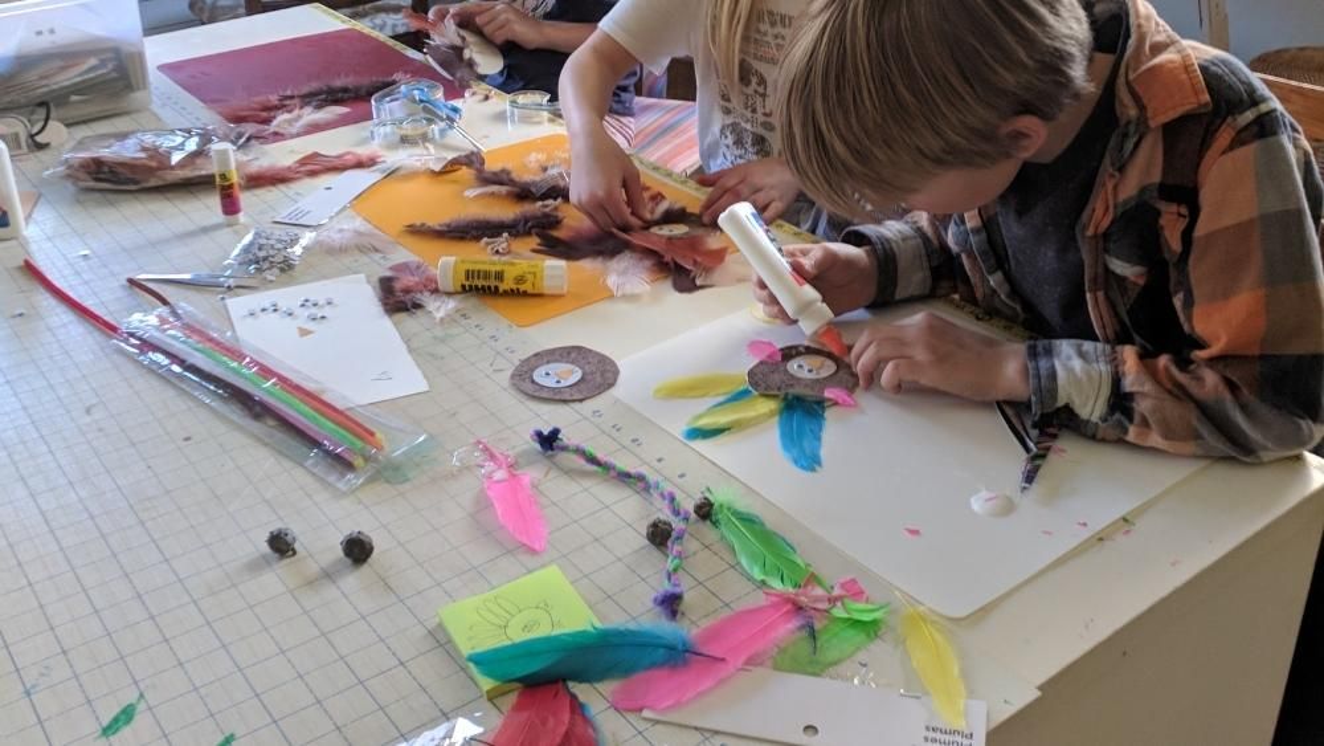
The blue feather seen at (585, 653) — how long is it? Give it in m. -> 0.127
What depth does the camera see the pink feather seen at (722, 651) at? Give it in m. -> 1.077
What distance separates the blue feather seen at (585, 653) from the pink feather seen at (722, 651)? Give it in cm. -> 8.0
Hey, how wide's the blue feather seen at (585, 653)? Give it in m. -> 0.031
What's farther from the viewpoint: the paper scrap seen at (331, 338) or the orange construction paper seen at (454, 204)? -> orange construction paper
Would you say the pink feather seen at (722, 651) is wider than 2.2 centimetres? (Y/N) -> Y
